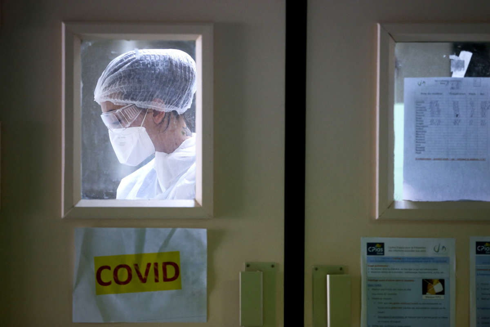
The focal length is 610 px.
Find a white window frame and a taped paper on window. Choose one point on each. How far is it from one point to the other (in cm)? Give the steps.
White window frame: pixel (74, 123), depth ≈ 141.5 cm
Taped paper on window: pixel (139, 275), depth ≈ 142.5 cm
Difference across the image ≈ 38.5 cm
Depth difference = 142.5 - 141.5 = 1.0 cm
Distance = √(difference across the image² + depth difference²) = √(38.5² + 1.0²) = 38.5 cm
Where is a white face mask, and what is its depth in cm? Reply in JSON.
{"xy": [132, 144], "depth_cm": 145.0}
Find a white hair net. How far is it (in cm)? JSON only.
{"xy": [149, 80], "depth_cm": 143.7}
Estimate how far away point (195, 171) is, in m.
1.44
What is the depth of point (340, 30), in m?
1.42
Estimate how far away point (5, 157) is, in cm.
142.2
